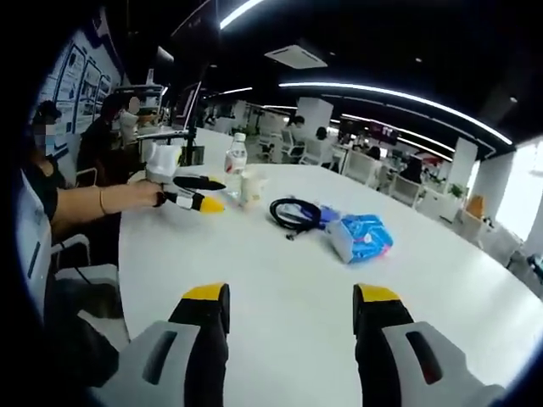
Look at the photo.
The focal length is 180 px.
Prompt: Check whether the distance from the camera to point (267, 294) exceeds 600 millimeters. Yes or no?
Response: no

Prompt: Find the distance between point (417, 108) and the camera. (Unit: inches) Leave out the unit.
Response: 133.1

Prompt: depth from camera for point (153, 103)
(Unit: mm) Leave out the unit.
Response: 2958

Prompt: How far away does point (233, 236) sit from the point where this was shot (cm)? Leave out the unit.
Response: 34.7

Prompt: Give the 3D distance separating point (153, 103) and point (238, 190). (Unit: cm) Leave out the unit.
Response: 471.7

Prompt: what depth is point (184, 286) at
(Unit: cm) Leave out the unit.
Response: 20.9

